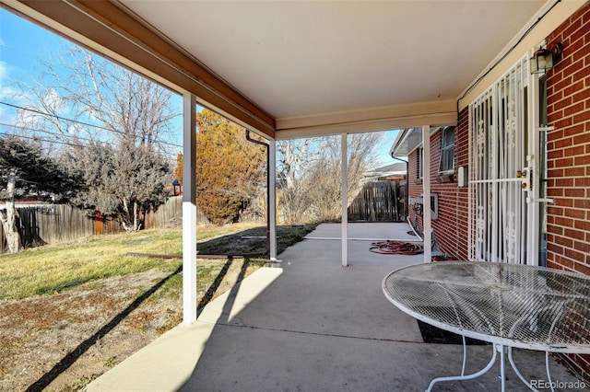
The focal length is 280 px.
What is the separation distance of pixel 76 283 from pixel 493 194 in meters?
5.96

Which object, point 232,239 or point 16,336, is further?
point 232,239

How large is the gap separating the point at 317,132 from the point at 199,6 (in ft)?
10.5

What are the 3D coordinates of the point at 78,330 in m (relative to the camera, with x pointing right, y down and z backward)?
(-2.14, 1.34, -2.74)

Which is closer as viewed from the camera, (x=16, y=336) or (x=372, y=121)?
(x=16, y=336)

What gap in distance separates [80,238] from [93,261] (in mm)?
3609

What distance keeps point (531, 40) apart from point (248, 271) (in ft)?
14.8

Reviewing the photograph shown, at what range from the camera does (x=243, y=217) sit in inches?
471

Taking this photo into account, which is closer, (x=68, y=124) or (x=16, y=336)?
(x=16, y=336)

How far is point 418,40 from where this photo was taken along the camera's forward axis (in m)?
2.55

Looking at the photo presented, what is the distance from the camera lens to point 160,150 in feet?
35.6

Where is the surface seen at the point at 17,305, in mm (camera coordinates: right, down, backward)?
(-3522, 1389, -3514)

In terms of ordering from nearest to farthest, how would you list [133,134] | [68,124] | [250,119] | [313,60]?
[313,60] < [250,119] < [68,124] < [133,134]

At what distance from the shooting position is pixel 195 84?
2.92 m

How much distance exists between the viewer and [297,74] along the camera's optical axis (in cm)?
329

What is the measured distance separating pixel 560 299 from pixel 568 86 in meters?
1.51

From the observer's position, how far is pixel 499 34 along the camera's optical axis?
2.46 meters

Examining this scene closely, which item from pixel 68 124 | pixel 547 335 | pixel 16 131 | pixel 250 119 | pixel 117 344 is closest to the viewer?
pixel 547 335

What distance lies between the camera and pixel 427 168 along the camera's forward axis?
4363 mm

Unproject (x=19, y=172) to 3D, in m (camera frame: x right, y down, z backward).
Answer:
(-7.09, -0.61, -7.12)

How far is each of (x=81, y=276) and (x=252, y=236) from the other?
4.49m

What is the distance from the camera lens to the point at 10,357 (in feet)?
7.44

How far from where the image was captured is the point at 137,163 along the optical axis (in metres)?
10.1
